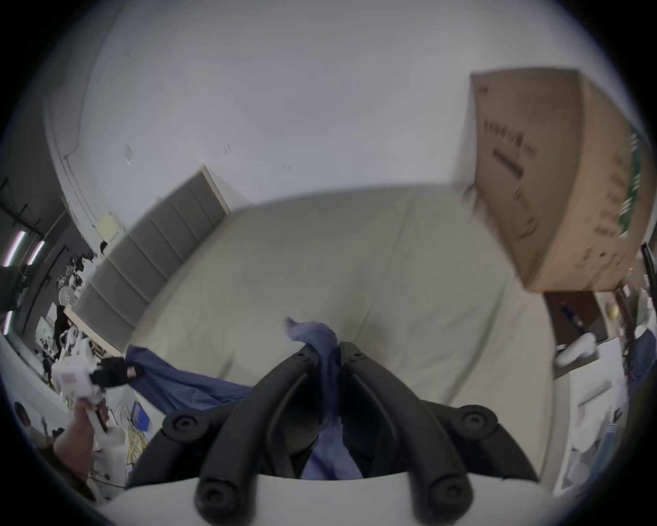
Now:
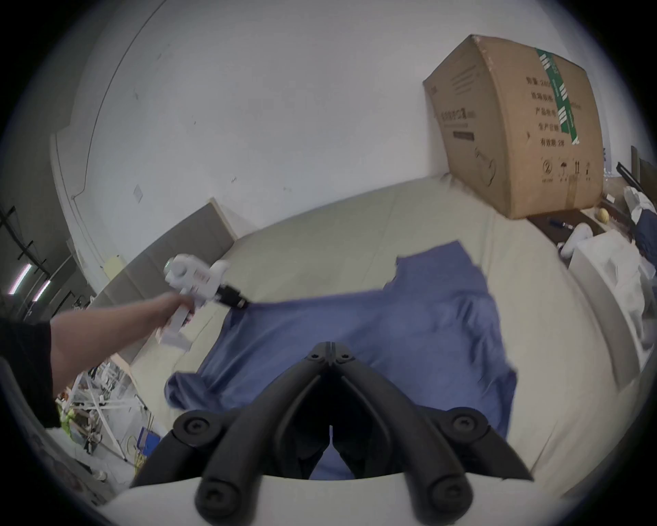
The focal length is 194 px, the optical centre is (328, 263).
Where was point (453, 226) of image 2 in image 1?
[466, 284]
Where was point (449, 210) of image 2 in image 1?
[467, 252]
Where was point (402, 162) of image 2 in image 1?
[424, 161]
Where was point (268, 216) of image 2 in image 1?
[263, 192]
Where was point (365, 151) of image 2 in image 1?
[384, 139]
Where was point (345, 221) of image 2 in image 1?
[346, 230]
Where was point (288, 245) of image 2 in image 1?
[279, 246]
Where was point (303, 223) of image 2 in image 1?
[299, 213]
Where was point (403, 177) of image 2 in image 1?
[421, 178]
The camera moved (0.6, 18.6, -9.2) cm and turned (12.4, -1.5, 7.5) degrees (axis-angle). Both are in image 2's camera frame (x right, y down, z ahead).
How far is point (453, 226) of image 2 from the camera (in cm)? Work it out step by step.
In image 1: (466, 284)
Lens distortion: too large to triangulate
Estimated depth ≈ 45.1 cm
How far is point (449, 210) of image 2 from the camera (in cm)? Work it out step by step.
In image 1: (467, 252)
Lens distortion: too large to triangulate
Estimated depth ≈ 52.9 cm
